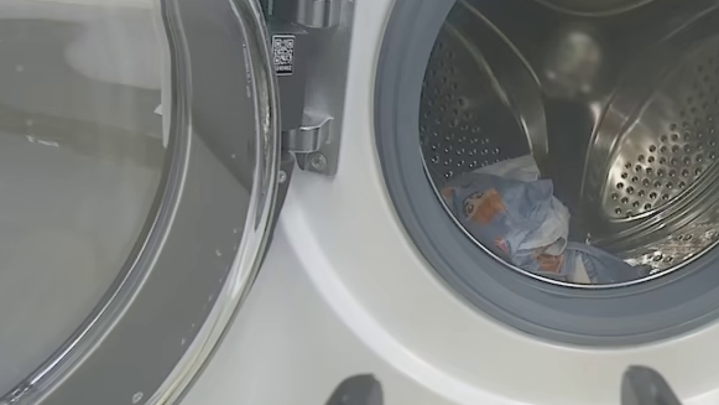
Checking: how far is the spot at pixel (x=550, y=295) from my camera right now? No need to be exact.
46 centimeters

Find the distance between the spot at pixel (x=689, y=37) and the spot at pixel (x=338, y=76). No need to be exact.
43 centimeters

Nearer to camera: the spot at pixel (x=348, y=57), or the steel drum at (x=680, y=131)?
the spot at pixel (x=348, y=57)

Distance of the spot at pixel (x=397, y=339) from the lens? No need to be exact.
48 centimeters

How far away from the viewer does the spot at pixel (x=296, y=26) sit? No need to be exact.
36 centimeters

